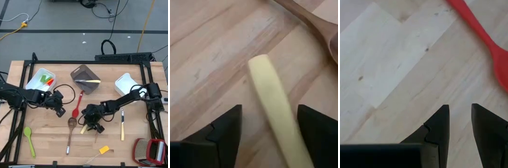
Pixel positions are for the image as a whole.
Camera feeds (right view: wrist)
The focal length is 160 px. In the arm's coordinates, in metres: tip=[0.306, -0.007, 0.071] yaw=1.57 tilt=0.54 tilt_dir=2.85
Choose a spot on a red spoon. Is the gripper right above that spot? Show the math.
Red spoon: at (501, 65)
Going straight down, the gripper lands at: (442, 108)
Error right in the image ≈ 0.069 m
Error up in the image ≈ 0.051 m
Image right, in the arm's axes = (cos(yaw), sin(yaw)) = (cos(1.57), sin(1.57)) = (0.001, 1.000)
Image up, in the arm's axes = (-sin(yaw), cos(yaw)) = (-1.000, 0.001)
Move = error right × image right + error up × image up = 0.069 × (0.001, 1.000) + 0.051 × (-1.000, 0.001) = (-0.051, 0.069) m
Target = tip + move = (0.306, -0.007) + (-0.051, 0.069) = (0.255, 0.062) m
Distance to move = √((-0.051)² + 0.069²) = 0.086 m
Lined up (within 0.02 m)? 0.086 ≥ 0.02, so no
